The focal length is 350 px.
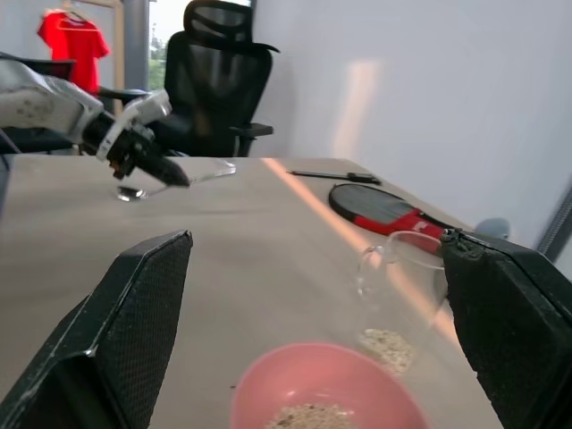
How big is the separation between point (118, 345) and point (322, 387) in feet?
0.875

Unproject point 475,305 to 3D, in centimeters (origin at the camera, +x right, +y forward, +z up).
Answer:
(4.4, 8.0, -2.1)

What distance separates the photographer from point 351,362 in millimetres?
289

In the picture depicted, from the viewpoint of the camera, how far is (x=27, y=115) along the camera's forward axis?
40.4cm

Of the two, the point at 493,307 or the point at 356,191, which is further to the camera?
the point at 356,191

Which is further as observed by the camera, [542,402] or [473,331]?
[473,331]

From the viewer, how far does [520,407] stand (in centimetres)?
6.5

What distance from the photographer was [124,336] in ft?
0.205

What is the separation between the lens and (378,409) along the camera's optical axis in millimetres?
271

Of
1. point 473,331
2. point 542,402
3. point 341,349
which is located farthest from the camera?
point 341,349

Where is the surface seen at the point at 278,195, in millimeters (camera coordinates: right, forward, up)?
(-9, 712, 37)

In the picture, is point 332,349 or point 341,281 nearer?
point 332,349

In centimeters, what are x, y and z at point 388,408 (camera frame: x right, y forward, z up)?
(8.1, 26.6, -15.0)

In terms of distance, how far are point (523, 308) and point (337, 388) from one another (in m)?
0.258

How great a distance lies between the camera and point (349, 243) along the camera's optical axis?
573mm

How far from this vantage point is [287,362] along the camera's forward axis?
0.285 metres

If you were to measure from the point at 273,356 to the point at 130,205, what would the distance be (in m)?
0.365

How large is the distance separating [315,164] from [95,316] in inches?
35.38

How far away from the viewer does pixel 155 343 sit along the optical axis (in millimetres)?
74

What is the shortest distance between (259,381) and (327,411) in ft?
0.212

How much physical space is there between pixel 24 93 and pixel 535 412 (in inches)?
19.67

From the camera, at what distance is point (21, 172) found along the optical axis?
0.563m

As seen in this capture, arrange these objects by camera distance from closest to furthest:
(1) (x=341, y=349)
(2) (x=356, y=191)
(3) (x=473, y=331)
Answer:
(3) (x=473, y=331) → (1) (x=341, y=349) → (2) (x=356, y=191)
